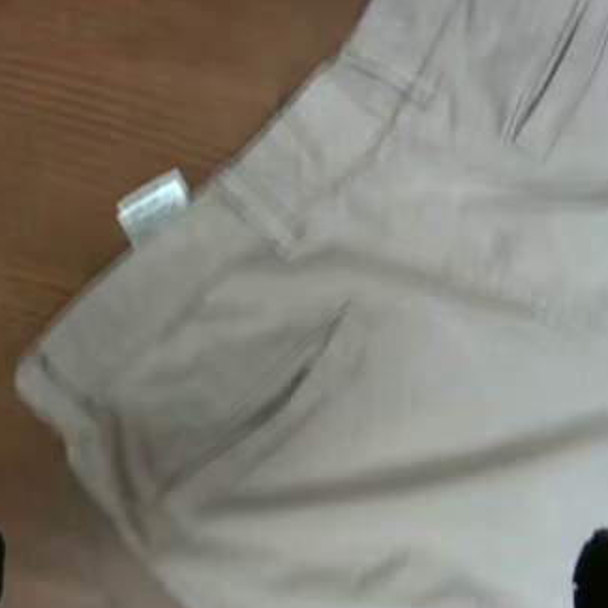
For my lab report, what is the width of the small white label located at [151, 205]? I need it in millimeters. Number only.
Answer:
24
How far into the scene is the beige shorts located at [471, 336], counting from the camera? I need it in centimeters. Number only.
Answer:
32.4
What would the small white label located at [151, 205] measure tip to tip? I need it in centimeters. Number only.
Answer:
3.8
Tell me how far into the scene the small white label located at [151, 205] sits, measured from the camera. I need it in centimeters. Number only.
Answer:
31.4
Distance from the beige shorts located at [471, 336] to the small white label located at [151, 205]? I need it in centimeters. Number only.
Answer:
18.1
